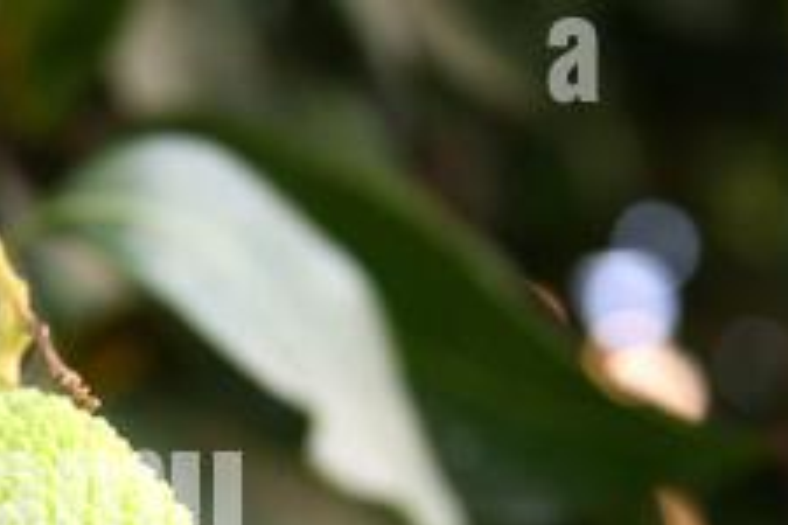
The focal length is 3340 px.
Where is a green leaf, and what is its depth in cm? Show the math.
Pixel: (488, 355)
Endpoints: (215, 124), (642, 495)
Size in the image = sqrt((642 - 215)**2 + (495 - 124)**2) = 566 px
Real size ~ 6.7 cm
Distance = focal length * real size / size in the image = 3340 * 6.7 / 566 = 39.5 cm
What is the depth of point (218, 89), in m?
0.439
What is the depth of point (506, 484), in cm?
41.1
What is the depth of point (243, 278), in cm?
34.8
